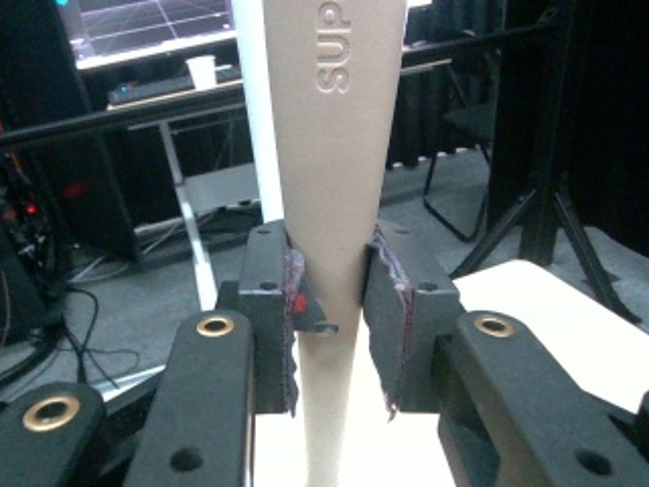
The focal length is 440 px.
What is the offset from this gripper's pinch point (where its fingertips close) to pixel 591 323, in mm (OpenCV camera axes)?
(304, 90, 417)

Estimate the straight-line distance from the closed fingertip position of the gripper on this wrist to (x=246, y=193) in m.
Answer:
1.531

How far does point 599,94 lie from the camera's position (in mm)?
1290

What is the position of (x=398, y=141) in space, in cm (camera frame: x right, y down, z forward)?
(36.4, -51.3, 224.0)

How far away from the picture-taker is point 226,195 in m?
1.579

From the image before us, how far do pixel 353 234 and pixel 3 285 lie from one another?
5.053 ft

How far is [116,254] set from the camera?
1.722 m

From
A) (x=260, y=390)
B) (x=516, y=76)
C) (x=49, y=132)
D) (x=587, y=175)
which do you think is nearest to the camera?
(x=260, y=390)

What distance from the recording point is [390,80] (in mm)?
77

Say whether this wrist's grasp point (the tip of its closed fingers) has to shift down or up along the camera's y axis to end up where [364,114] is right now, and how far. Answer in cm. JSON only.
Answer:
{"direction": "up", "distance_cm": 2.5}

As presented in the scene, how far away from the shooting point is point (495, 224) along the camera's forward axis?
1467 mm

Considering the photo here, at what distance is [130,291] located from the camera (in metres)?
1.584

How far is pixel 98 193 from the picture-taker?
5.100ft

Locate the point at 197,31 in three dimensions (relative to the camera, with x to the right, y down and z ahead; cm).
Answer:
(-41.0, -68.5, 138.7)

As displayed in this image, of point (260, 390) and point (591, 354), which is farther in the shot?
point (591, 354)

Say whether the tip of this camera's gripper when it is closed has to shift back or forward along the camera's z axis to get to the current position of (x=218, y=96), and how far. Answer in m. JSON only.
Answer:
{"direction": "forward", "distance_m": 0.866}

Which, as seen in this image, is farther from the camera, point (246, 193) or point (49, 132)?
point (246, 193)

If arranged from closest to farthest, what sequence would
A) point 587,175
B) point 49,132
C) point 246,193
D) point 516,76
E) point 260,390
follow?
point 260,390 → point 49,132 → point 516,76 → point 587,175 → point 246,193

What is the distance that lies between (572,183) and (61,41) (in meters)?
1.620

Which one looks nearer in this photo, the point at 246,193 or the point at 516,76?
the point at 516,76

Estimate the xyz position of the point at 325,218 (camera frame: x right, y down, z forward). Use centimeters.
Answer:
(0.0, -0.5, 8.9)

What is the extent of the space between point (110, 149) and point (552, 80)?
1502 mm

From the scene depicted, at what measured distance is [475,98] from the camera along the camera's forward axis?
201.0 centimetres

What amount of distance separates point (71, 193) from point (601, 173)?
1811 mm

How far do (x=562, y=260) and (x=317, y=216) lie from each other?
1747mm

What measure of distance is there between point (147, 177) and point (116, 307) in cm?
55.9

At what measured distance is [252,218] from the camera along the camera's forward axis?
1978 millimetres
